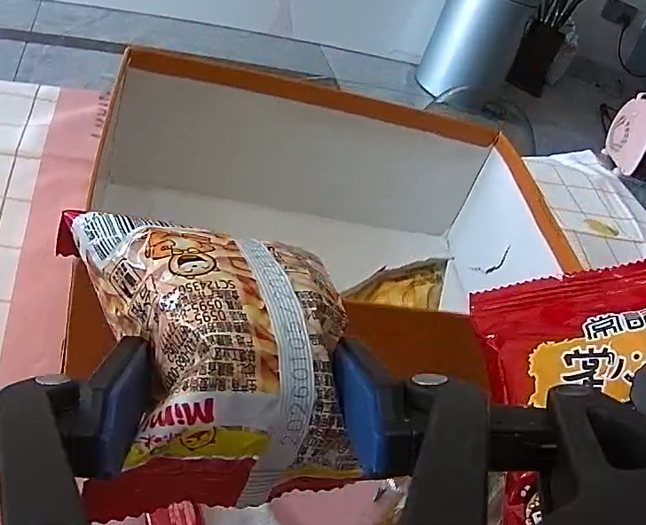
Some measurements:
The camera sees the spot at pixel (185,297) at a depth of 137 millimetres.
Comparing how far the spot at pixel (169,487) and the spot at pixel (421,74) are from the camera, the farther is the spot at pixel (421,74).
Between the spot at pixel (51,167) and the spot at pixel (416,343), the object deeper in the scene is the spot at pixel (51,167).
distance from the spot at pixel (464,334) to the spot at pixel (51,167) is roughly 329 millimetres
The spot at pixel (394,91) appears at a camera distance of 1755 millimetres.
